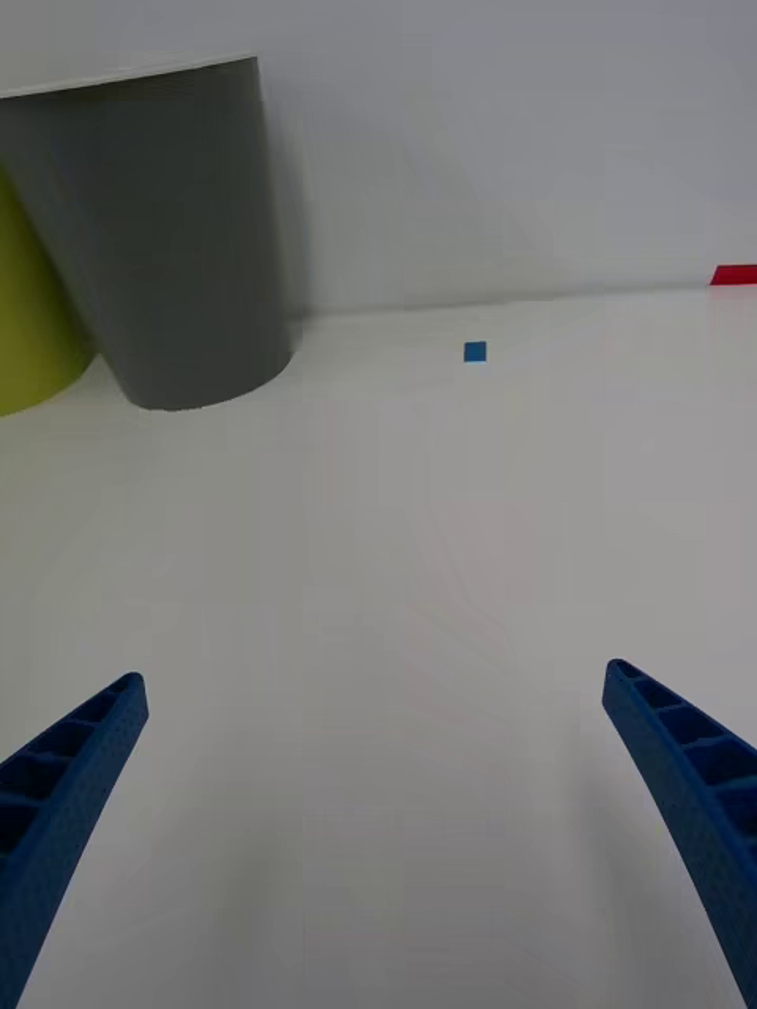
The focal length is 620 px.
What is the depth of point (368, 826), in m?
0.227
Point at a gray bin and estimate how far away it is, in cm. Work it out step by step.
Position in the image: (164, 223)
Edges: (124, 83), (178, 408)
Size in pixels = sqrt((178 - 124)^2 + (408 - 83)^2) = 329 px
Real size ≈ 22.0 cm
Distance = focal length * real size / size in pixels = 620 * 22.0 / 329 = 41.5 cm
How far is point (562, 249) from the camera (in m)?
0.567
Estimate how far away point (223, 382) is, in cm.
49.5
